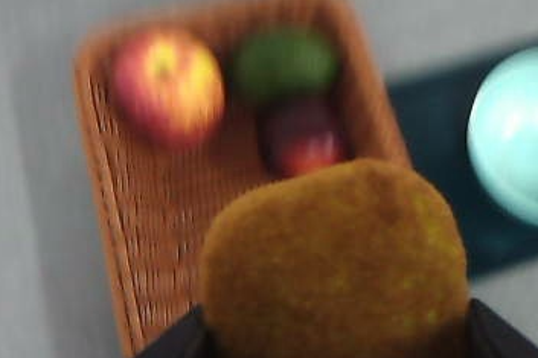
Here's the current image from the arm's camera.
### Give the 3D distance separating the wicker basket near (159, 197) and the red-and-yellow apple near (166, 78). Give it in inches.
around 3.4 in

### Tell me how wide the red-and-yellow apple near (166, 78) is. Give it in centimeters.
around 7.2 cm

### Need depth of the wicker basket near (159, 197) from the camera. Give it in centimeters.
around 47.6 cm

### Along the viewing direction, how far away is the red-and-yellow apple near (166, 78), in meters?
around 0.444 m

